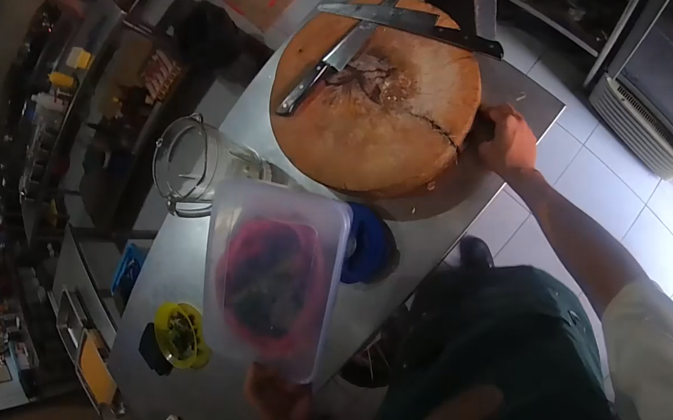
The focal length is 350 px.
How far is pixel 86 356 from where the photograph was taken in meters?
1.11

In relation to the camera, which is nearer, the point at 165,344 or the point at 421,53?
the point at 421,53

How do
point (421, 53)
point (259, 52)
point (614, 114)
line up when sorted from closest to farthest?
point (421, 53), point (614, 114), point (259, 52)

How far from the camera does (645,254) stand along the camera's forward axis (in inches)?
41.39

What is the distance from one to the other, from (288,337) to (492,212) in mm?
1246

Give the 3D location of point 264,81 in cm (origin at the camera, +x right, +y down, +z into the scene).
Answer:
(-17.7, -30.2, 77.3)

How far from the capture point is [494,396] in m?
0.26

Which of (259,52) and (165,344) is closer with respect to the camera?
(165,344)

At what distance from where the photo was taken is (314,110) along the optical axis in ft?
2.02

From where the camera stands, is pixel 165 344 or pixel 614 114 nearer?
pixel 165 344

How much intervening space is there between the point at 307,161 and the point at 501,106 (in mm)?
349

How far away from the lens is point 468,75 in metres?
0.51

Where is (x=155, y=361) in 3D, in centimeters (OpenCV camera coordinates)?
(-53.9, 41.9, 83.7)

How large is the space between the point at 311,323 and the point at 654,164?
4.918ft

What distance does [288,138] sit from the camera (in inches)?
24.82

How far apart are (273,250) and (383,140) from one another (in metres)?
0.27

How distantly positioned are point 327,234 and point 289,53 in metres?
0.45

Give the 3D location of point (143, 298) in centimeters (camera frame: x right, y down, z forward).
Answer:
(-60.5, 25.9, 93.0)

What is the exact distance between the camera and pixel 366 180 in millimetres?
575

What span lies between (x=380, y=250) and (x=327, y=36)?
0.42 metres

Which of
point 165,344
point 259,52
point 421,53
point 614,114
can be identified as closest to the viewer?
point 421,53

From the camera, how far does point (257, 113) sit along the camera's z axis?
0.78 metres

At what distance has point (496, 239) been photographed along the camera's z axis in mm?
1344
